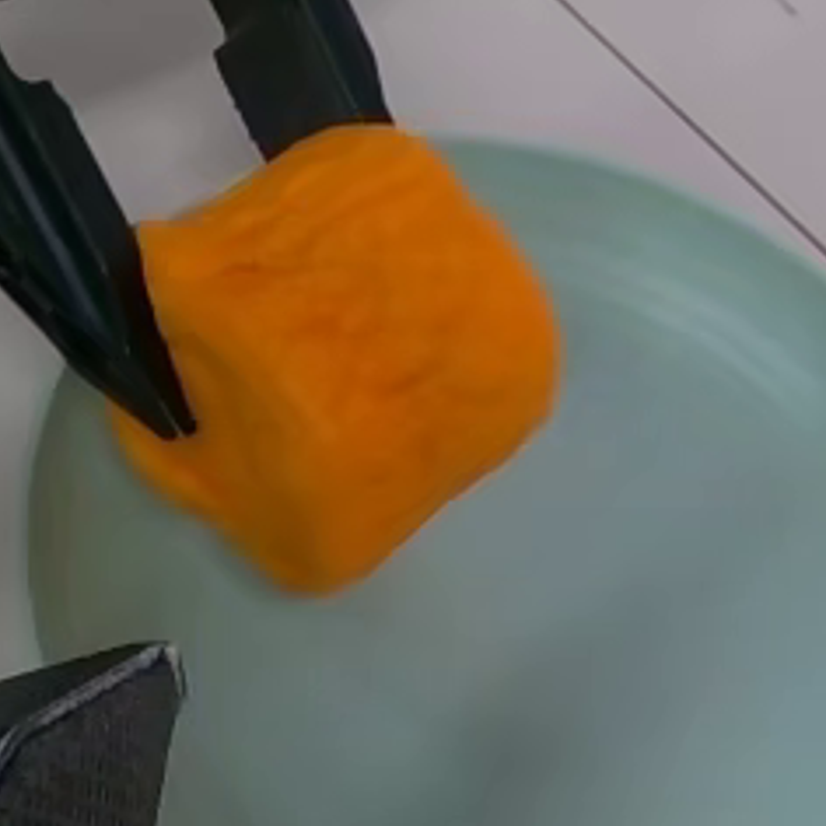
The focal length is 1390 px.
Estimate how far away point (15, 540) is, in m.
0.232
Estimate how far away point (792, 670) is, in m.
0.269
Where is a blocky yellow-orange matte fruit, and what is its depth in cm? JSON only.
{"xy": [362, 341], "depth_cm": 20.0}
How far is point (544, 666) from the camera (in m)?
0.250
